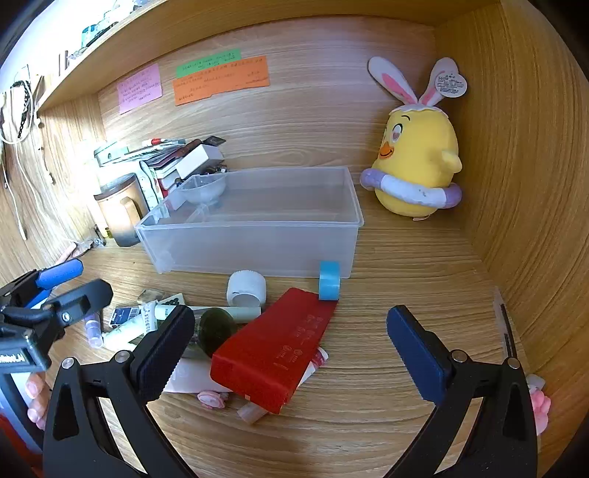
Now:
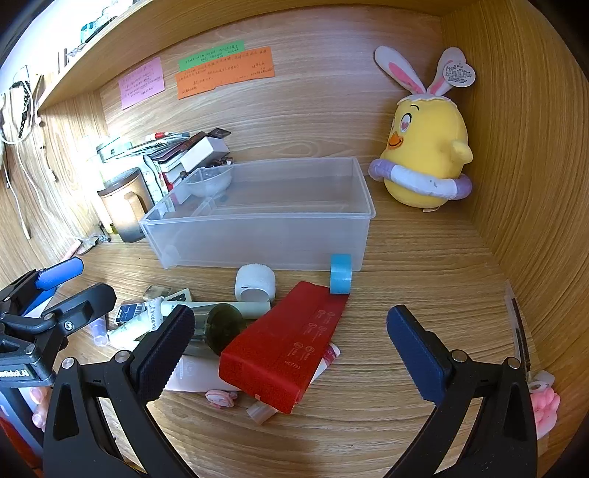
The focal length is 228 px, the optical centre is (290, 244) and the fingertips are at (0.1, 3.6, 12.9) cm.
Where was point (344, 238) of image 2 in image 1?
[334, 246]
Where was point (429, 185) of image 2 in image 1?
[417, 195]
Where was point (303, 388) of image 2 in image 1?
[292, 389]
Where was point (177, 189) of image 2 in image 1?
[172, 195]
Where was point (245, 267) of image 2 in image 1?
[237, 273]
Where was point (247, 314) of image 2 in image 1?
[238, 318]
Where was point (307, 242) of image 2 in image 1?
[297, 249]
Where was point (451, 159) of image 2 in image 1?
[440, 169]
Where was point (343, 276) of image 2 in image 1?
[331, 283]
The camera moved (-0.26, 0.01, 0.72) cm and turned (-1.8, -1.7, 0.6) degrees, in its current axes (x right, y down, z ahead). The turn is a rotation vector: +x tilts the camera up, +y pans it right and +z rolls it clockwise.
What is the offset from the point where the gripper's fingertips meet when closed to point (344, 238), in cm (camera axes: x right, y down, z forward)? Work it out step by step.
Match in image 1: (334, 246)
Lens distortion: small
Without the rotation = (334, 246) rotated by (1.8, 1.7, -0.6) degrees = (341, 238)
Shift in x = 341 - 344 = -3 px, too small to triangulate
Depth ≈ 20.7 cm
Right of the camera = (x - centre x) * depth / focal length = (344 - 290) * 20.7 / 228 = 4.9 cm
Down from the camera = (y - centre y) * depth / focal length = (238 - 244) * 20.7 / 228 = -0.5 cm
From the fingertips = (right, down, depth) - fingertips = (4.9, -0.5, 20.7) - (0.1, 3.6, 12.9) = (4.8, -4.1, 7.8) cm
Between the fingers? no
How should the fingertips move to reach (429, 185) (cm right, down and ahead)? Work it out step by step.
Match in image 1: (417, 195)
Lens distortion: too large to triangulate
Depth ≈ 22.7 cm
Right of the camera ≈ 16.3 cm
Down from the camera ≈ -6.9 cm
From the fingertips = (right, down, depth) - fingertips = (16.3, -6.9, 22.7) - (0.1, 3.6, 12.9) = (16.2, -10.5, 9.8) cm
Between the fingers? no
